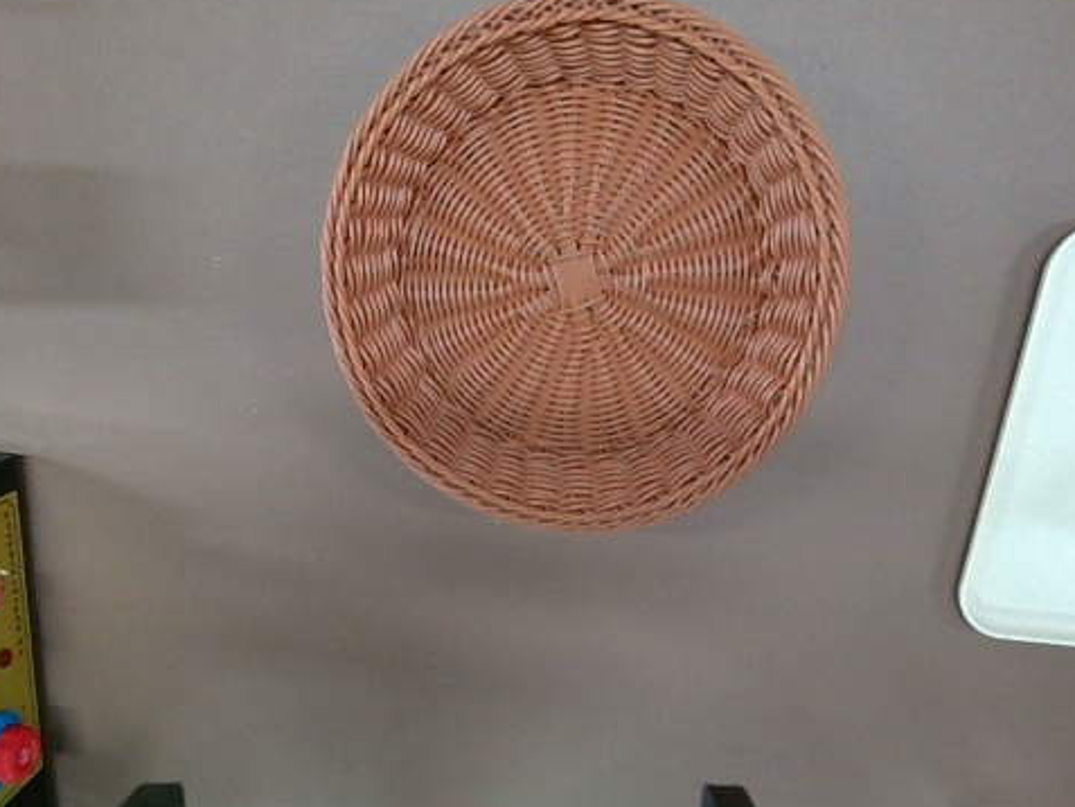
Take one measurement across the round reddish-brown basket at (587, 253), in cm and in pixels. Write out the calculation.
Physical size: about 28.8 cm
Opposite edges: (323, 259), (846, 259)
Apparent size = 846 - 323 = 523 px
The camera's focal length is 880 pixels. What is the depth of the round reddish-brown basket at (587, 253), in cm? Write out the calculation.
Depth = focal length * physical size / apparent size = 880 * 28.8 / 523 = 48.5 cm
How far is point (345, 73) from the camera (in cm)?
51.4
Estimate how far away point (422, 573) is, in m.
0.614
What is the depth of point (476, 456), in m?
0.550
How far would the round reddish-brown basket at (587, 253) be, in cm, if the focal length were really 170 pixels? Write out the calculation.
Depth = focal length * physical size / apparent size = 170 * 28.8 / 523 = 9.4 cm
